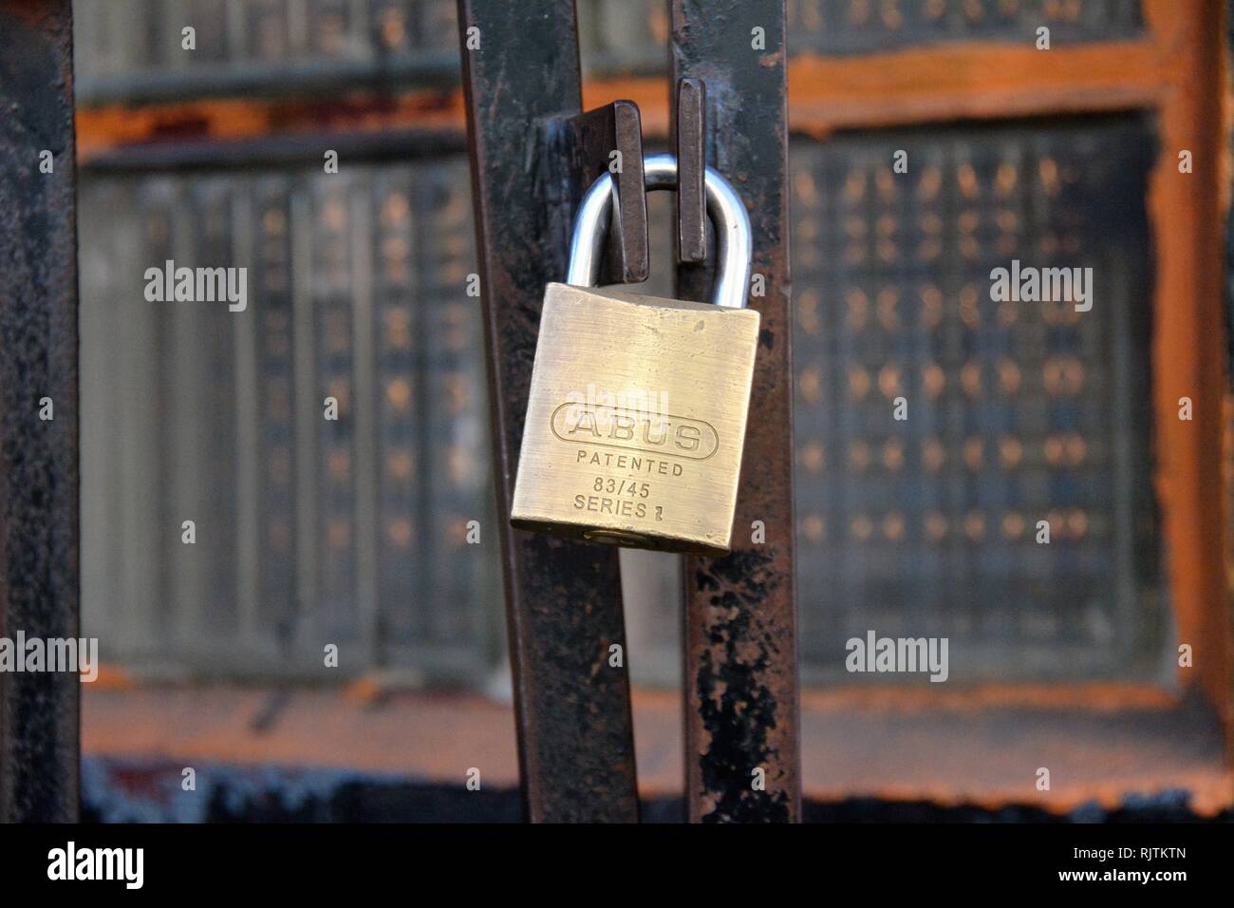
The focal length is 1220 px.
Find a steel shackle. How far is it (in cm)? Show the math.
Location: (666, 179)
Endpoints: (575, 218), (753, 241)
Size in pixels = √((753 − 575)² + (241 − 218)²) = 179 px
Real size ≈ 3.8 cm
Depth = focal length × real size / size in pixels = 1220 × 3.8 / 179 = 25.9 cm
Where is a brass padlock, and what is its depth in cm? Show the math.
Location: (640, 395)
Endpoints: (617, 543), (673, 159)
Size in pixels = √((673 − 617)² + (543 − 159)²) = 388 px
Real size ≈ 7.9 cm
Depth = focal length × real size / size in pixels = 1220 × 7.9 / 388 = 24.8 cm
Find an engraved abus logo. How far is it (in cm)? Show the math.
Location: (634, 430)
Endpoints: (551, 419), (719, 443)
Size in pixels = √((719 − 551)² + (443 − 419)²) = 170 px
Real size ≈ 3.4 cm
Depth = focal length × real size / size in pixels = 1220 × 3.4 / 170 = 24.4 cm
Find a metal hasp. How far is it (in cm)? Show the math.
Location: (593, 160)
Endpoints: (585, 113), (636, 282)
Size in pixels = √((636 − 585)² + (282 − 113)²) = 177 px
Real size ≈ 3.8 cm
Depth = focal length × real size / size in pixels = 1220 × 3.8 / 177 = 26.2 cm
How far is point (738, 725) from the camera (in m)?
0.280
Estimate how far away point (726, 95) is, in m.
0.276
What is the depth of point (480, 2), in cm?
28.2
